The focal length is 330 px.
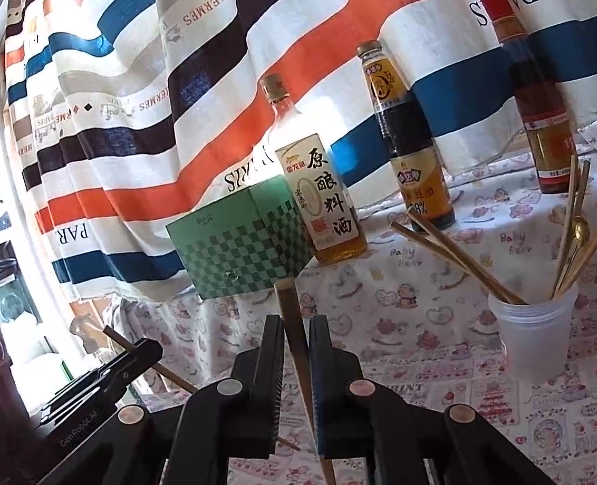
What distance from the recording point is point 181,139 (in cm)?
46.3

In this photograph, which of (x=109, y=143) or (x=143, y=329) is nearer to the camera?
(x=109, y=143)

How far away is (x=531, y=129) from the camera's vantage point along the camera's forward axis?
28.8 cm

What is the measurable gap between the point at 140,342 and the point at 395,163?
32.6cm

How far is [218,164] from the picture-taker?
0.52 metres

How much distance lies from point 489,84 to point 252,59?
31.5 cm

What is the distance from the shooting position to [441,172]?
1.157 ft

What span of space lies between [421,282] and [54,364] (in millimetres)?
1594

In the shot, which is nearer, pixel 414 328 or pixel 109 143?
pixel 414 328

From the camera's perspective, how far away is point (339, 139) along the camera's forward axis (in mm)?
411

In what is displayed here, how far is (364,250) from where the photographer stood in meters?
0.41

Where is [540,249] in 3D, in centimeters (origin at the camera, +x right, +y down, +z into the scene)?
(26.5, 0.8, 28.2)

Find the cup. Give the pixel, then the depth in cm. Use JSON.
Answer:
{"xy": [533, 333], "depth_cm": 22.5}

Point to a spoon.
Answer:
(580, 228)

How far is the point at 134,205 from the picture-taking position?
1.773 feet

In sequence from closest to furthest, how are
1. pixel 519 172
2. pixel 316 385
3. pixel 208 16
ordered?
pixel 316 385, pixel 519 172, pixel 208 16

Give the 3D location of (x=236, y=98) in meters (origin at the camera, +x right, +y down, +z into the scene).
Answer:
(-0.097, -0.225, 0.466)

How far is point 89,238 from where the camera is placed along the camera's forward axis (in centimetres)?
61.6

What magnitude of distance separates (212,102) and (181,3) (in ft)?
0.57
